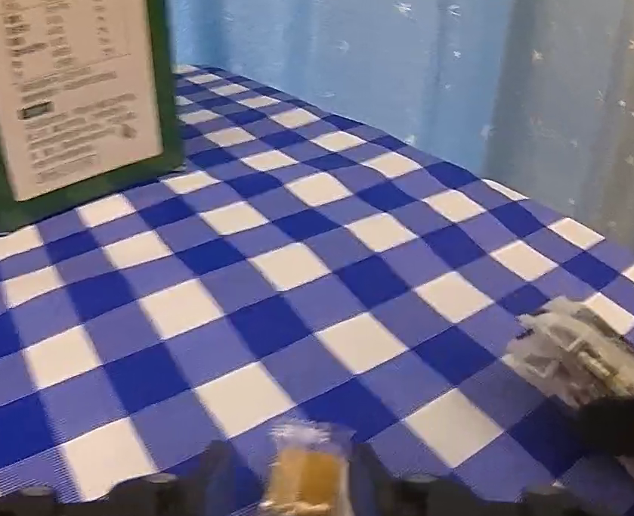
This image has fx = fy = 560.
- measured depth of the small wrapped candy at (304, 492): 16.0 cm
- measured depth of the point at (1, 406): 19.0 cm
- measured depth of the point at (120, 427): 18.9 cm
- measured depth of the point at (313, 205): 32.0 cm
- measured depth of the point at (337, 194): 33.2 cm
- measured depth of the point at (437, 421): 19.9 cm
